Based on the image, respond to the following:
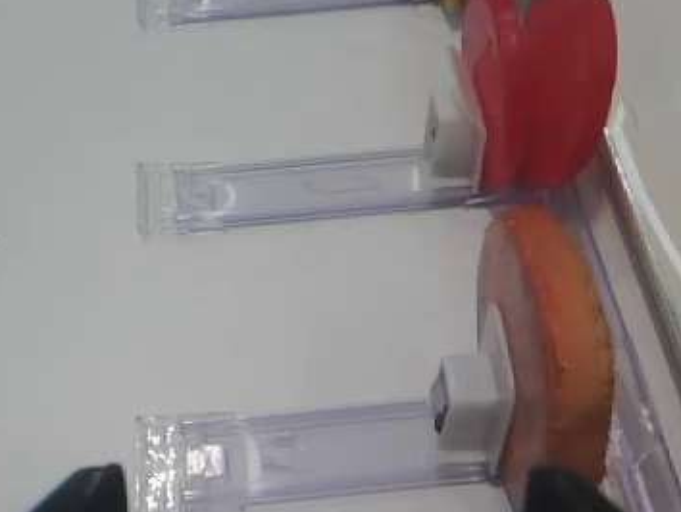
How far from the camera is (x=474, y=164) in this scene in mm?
394

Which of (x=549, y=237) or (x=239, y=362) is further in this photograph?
(x=239, y=362)

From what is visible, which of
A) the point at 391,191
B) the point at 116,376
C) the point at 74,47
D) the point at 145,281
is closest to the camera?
the point at 116,376

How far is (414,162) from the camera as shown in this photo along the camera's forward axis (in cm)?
42.4

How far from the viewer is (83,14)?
48.8 cm

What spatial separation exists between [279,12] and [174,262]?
164 millimetres

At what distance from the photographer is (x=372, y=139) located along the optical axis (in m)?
0.434

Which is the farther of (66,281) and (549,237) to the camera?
(66,281)

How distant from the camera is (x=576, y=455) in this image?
0.866 feet

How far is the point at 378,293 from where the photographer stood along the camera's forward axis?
1.252ft

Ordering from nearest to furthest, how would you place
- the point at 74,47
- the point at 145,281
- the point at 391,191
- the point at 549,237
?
the point at 549,237 < the point at 145,281 < the point at 391,191 < the point at 74,47

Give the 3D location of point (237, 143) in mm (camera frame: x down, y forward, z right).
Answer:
(-51, 432, -47)

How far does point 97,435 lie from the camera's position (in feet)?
1.126

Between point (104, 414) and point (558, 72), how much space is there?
214mm

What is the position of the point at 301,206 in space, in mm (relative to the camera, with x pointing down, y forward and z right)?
(-21, 409, -17)

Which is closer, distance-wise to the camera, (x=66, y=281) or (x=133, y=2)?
(x=66, y=281)

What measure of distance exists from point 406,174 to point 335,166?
1.26 inches

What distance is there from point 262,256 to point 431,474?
11.7 centimetres

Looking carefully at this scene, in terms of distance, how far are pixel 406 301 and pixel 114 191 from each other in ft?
0.457

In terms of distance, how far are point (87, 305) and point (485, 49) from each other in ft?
0.616

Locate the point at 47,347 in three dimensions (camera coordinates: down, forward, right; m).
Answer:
(0.036, 0.366, -0.115)

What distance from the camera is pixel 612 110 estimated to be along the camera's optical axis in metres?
0.442

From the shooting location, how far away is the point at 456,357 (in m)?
0.314
